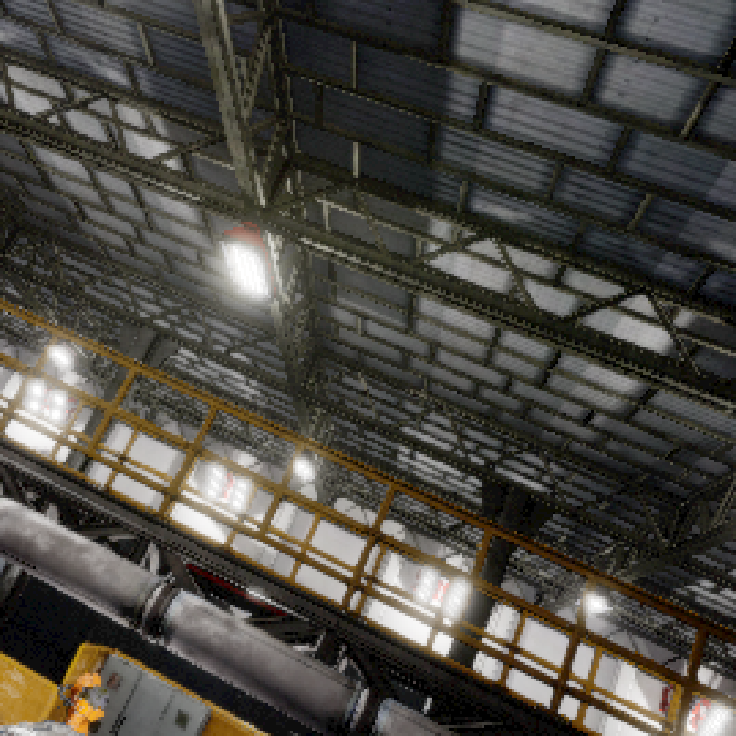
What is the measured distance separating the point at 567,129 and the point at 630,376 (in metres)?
5.56

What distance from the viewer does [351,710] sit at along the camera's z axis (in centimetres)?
787

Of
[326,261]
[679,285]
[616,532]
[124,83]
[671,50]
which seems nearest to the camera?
[671,50]

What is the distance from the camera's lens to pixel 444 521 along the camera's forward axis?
2963cm

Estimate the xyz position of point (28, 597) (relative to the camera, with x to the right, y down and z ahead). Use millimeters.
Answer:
(-8531, 5551, 22280)

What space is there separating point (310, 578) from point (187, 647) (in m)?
24.5

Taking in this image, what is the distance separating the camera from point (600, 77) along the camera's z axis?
793 cm

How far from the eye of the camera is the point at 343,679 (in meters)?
8.04

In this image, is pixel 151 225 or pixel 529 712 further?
pixel 151 225

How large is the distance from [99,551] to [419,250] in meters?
6.24

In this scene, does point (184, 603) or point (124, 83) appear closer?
point (184, 603)

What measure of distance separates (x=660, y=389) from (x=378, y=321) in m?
4.79

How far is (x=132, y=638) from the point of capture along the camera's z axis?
2205cm

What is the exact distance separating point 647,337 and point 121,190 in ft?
29.9

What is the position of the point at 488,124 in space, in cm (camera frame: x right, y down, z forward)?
(127, -265, 922)

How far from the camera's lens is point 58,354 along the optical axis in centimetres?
2417

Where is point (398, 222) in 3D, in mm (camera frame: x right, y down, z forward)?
(386, -2084, 12121)

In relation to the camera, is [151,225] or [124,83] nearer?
[124,83]

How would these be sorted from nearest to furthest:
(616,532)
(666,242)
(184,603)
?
(184,603), (666,242), (616,532)

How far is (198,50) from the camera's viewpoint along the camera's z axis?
1005 centimetres

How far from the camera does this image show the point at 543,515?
17.6 m

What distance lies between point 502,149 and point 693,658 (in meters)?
5.19

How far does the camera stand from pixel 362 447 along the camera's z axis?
25115 mm
